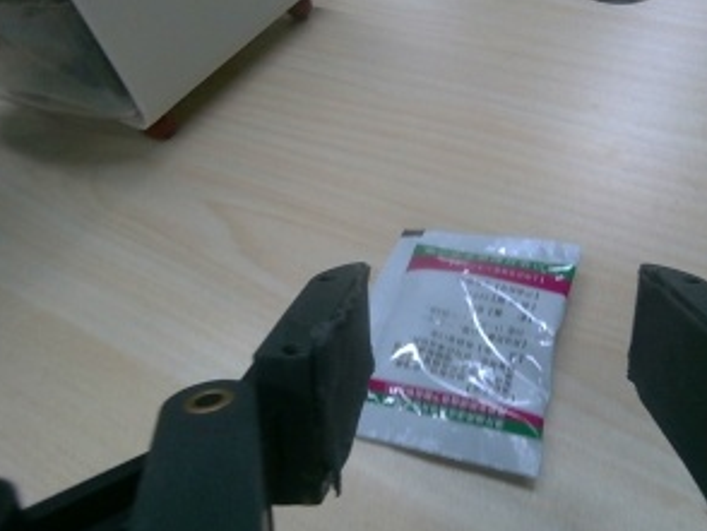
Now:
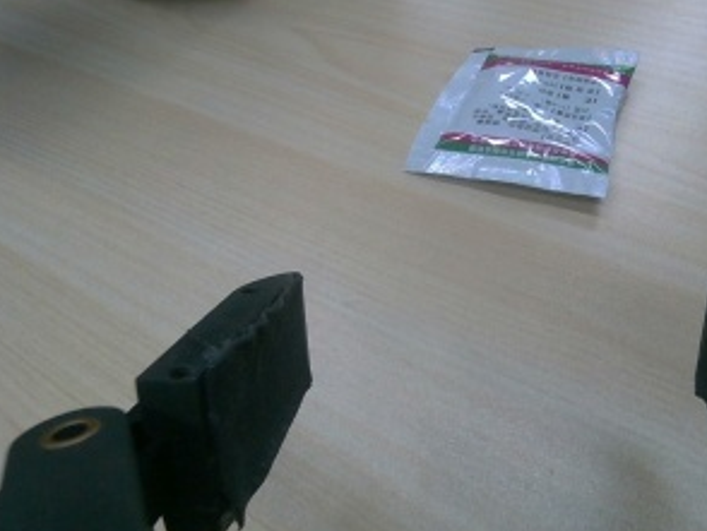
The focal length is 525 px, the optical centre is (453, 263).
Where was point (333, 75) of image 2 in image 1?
[246, 273]
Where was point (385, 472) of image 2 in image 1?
out of view
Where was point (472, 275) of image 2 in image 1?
out of view
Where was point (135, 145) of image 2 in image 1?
[18, 386]
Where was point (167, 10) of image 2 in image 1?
[72, 177]
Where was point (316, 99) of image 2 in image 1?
[225, 311]
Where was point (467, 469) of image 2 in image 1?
out of view
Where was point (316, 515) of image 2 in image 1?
out of view
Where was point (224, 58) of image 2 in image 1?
[129, 250]
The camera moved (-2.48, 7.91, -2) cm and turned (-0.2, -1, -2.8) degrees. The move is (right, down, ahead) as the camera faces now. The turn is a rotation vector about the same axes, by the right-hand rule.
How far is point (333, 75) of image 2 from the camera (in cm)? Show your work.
Match in image 1: (246, 273)
Lens distortion: small
Corrected for the turn = (246, 273) rotated by (0.2, 1, 2.8) degrees = (256, 261)
Shift in y = 261 − 75 = 186 px
Pixels from centre = 261 − 263 = -2 px
Depth = (focal length × move down − pixels from centre × move ahead) ÷ shift = (525 × 7.91 − (-2) × (-2)) ÷ 186 = (4152.75 − 4) ÷ 186 = 4148.75 ÷ 186 = 22.3 cm
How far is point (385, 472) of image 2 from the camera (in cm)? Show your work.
Match in image 1: out of view, so can't triangulate
Estimated depth ≈ 12.1 cm
